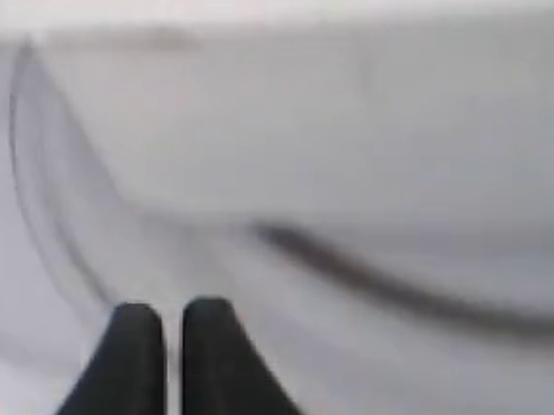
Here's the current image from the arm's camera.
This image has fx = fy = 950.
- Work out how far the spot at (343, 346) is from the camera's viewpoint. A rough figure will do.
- Looking through the camera, the spot at (343, 346) is about 15 centimetres away.
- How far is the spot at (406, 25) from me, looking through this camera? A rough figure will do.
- The depth of the spot at (406, 25) is 12 centimetres.
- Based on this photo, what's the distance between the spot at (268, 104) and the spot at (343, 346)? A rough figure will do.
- The estimated distance from the spot at (343, 346) to the spot at (268, 104) is 4 centimetres.
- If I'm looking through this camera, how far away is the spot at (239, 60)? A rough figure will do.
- Seen from the camera, the spot at (239, 60) lies at a depth of 13 centimetres.
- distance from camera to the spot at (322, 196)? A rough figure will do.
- The distance from the camera to the spot at (322, 196) is 15 centimetres.
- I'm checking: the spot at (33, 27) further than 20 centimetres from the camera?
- No
